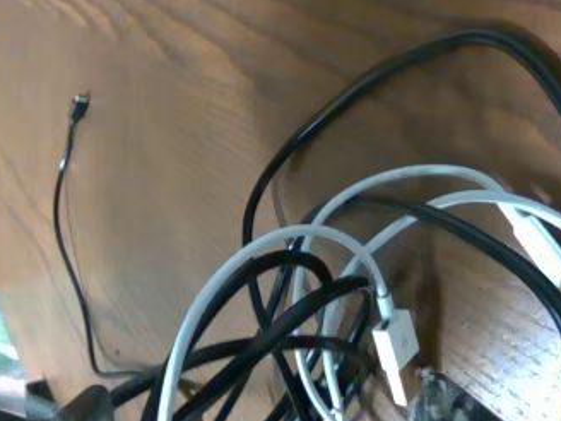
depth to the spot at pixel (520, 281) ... 14.3 centimeters
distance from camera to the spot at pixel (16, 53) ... 57.5 centimeters
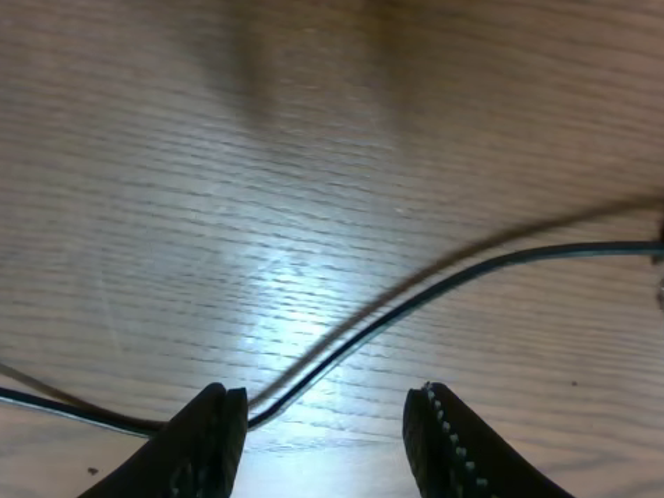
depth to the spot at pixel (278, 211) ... 15.1 centimeters
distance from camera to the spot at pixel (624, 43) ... 13.4 centimeters
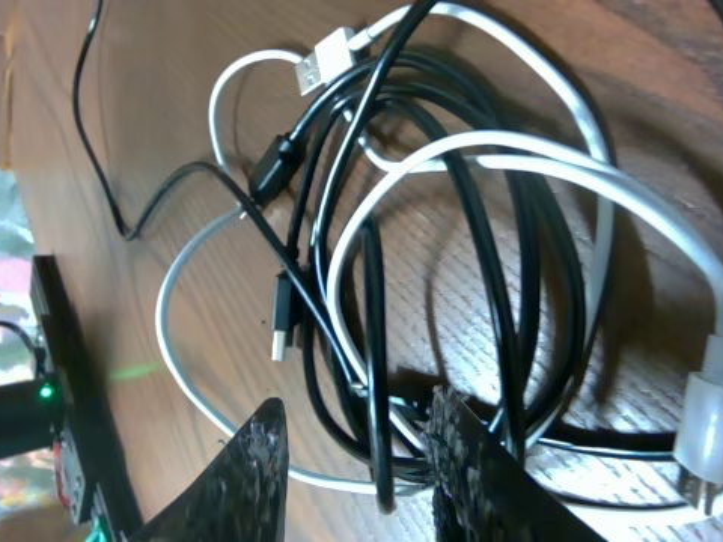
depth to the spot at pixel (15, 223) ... 85.4 centimeters
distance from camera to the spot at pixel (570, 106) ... 10.8 centimeters
